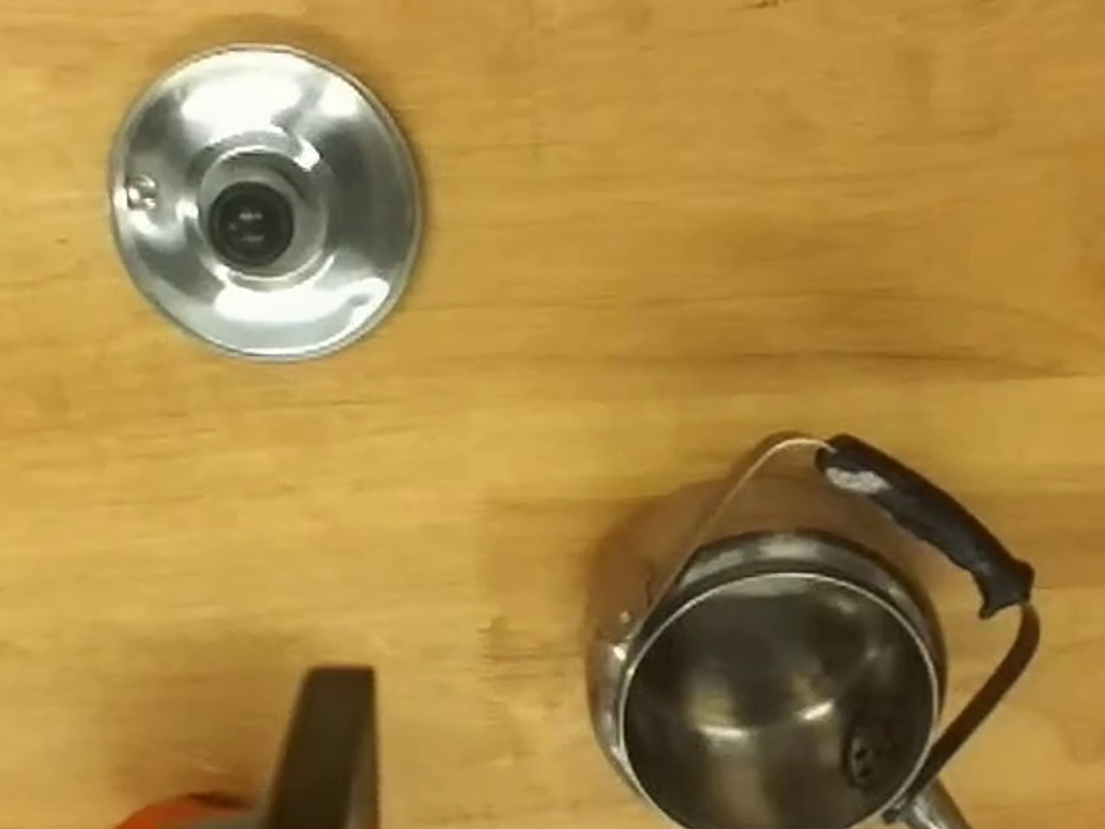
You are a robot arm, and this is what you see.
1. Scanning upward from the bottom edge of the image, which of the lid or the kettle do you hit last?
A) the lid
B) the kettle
A
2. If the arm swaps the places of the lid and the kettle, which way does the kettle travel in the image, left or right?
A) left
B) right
A
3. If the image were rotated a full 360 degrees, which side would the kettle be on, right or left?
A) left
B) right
B
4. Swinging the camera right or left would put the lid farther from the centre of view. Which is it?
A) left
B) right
B
